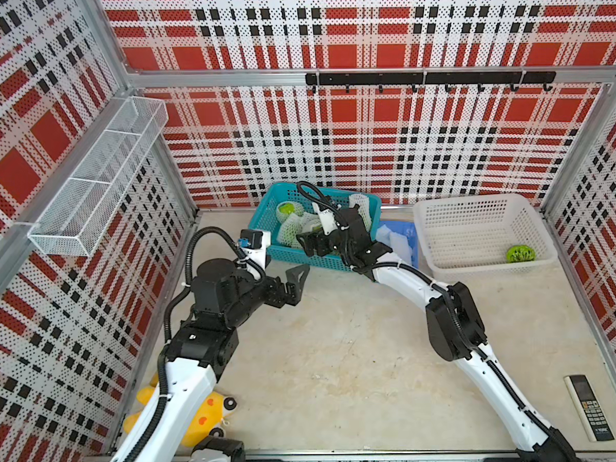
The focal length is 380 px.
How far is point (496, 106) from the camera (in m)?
1.00
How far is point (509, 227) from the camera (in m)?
1.16
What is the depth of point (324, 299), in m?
1.03
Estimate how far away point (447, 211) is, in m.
1.13
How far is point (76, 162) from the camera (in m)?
0.73
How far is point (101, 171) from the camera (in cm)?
79.0
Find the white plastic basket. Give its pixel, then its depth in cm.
(472, 235), 115.0 cm
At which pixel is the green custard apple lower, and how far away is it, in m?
(516, 253), 1.031 m
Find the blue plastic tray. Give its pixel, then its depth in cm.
(404, 227), 113.5 cm
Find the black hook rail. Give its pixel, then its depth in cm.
(318, 78), 89.5 cm
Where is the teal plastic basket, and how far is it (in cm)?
(267, 197), 113.8 cm
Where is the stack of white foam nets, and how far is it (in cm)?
(397, 242), 109.9 cm
